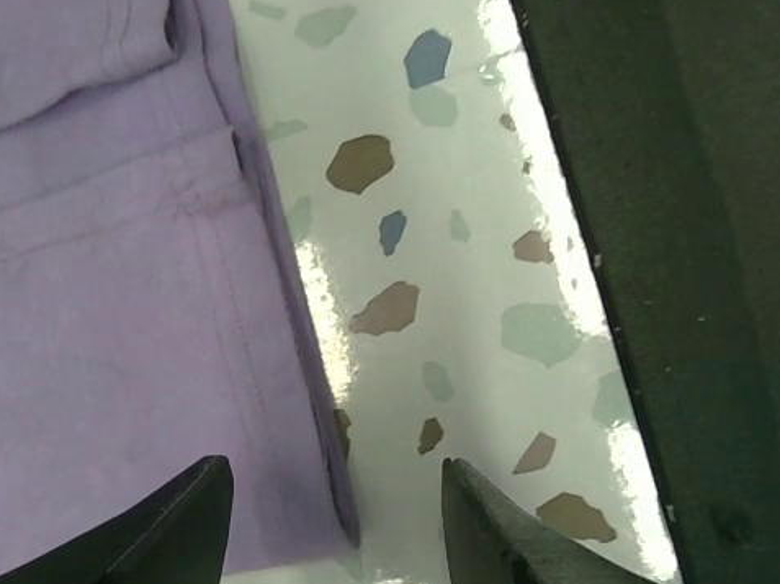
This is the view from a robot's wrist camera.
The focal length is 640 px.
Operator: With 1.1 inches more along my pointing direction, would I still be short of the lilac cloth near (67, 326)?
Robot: yes
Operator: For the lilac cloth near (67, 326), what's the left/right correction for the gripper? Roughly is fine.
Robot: left: 3 inches
